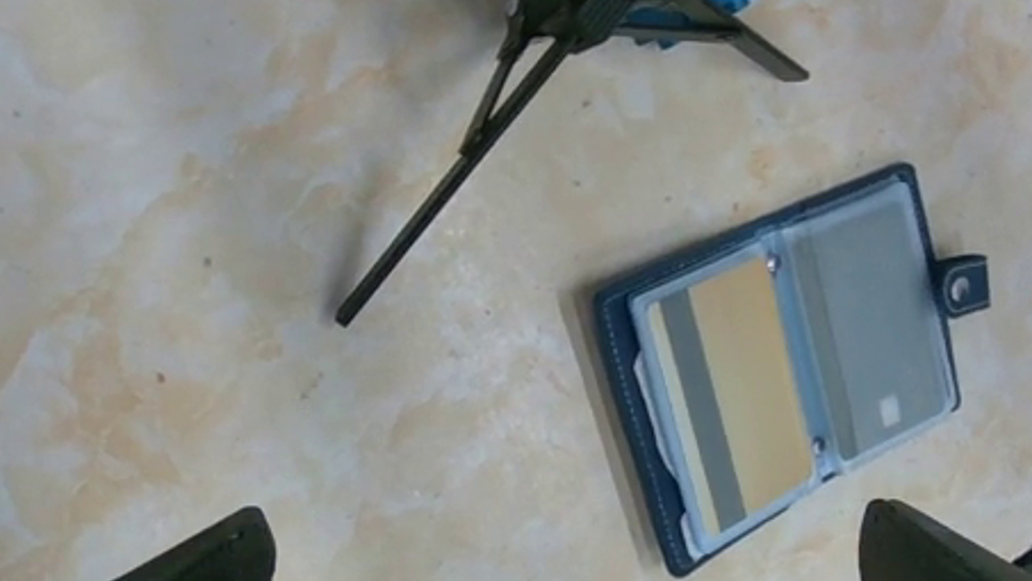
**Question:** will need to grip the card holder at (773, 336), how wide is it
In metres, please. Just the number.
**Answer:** 0.100

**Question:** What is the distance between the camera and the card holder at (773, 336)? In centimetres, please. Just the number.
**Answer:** 34.8

